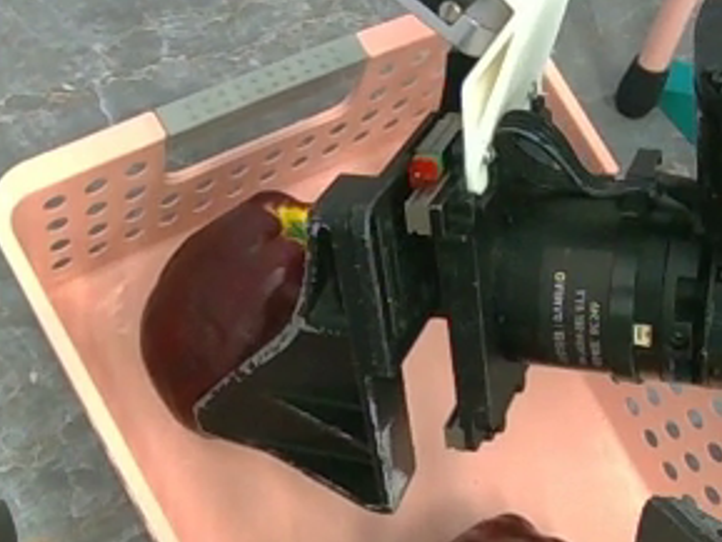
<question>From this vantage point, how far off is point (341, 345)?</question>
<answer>29.5 cm.</answer>
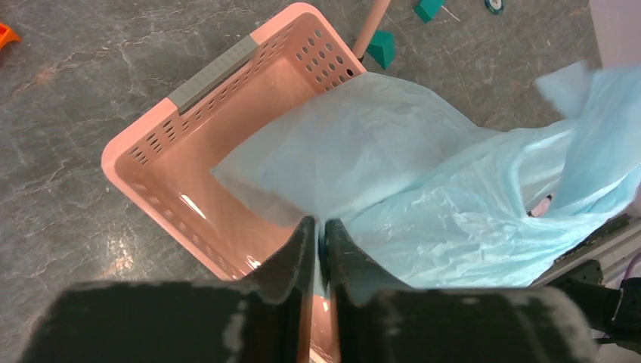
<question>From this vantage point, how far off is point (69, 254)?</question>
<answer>26.4 cm.</answer>
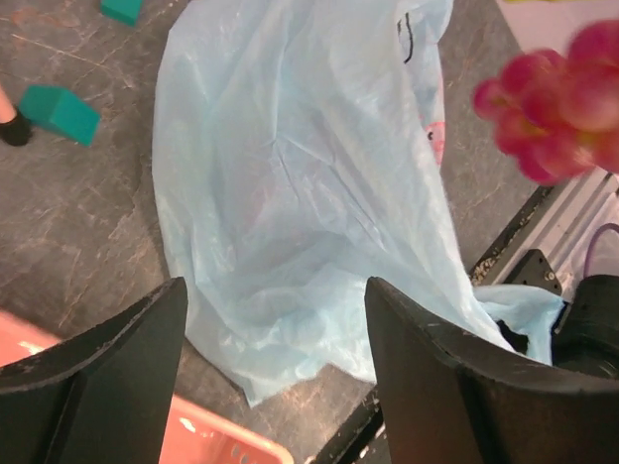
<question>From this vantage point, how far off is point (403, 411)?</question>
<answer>10.6 cm.</answer>
